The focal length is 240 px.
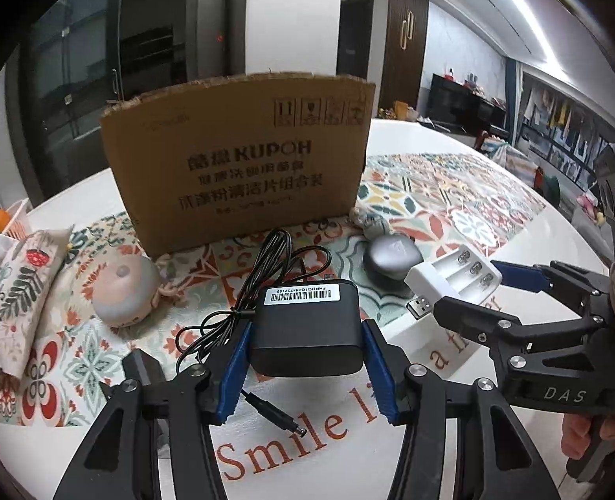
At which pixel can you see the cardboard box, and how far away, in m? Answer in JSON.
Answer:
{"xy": [239, 165], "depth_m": 0.178}

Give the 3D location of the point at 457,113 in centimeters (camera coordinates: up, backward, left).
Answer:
(208.5, -267.9, -222.8)

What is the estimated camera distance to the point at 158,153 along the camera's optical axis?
0.142m

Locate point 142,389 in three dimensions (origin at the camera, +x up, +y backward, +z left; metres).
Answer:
(-0.047, -0.059, 0.058)

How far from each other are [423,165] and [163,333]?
1.615 feet

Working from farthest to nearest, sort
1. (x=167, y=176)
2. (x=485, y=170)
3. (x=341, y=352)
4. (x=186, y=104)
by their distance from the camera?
(x=485, y=170), (x=167, y=176), (x=186, y=104), (x=341, y=352)

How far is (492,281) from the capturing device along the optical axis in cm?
14.0

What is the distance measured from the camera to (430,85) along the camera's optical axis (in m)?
2.313

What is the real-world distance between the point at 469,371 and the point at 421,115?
3.420 metres

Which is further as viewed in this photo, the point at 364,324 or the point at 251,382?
the point at 251,382

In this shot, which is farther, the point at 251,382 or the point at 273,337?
the point at 251,382

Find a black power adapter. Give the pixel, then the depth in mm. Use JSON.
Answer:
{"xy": [307, 330], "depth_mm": 96}

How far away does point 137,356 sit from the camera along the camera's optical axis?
110 millimetres

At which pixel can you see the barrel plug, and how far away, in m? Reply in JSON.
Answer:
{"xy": [276, 413], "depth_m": 0.095}

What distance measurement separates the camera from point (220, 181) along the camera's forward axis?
0.181 meters

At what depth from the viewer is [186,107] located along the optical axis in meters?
0.130

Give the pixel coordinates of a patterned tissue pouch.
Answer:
[22, 283]

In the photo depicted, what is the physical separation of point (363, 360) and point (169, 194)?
180 millimetres

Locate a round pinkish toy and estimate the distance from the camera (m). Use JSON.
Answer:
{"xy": [127, 291], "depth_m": 0.143}

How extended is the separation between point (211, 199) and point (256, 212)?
0.146ft

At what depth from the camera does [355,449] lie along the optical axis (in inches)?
4.07

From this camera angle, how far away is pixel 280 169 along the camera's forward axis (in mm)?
195
